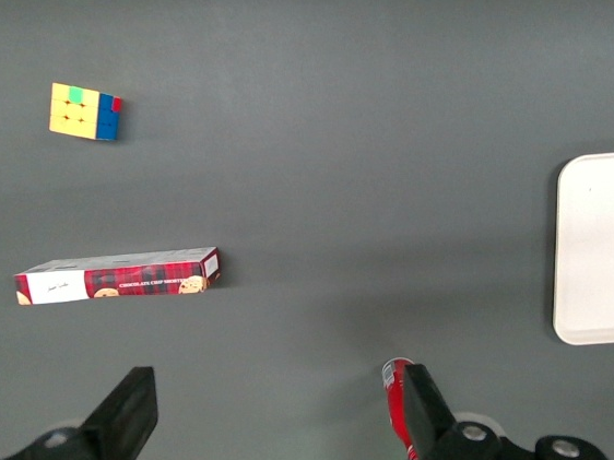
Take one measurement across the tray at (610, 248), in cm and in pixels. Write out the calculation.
Real span ≈ 26.7 cm
Edges: (603, 154), (603, 342)
Span in pixels = 342 − 154 = 188 px
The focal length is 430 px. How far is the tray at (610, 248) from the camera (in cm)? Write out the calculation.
Depth = focal length × real span / span in pixels = 430 × 26.7 / 188 = 61.1 cm
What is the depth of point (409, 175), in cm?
56.6
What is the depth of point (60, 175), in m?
0.57
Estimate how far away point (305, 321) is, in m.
0.61
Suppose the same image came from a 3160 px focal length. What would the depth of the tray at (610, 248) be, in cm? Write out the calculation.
Depth = focal length × real span / span in pixels = 3160 × 26.7 / 188 = 448.8 cm
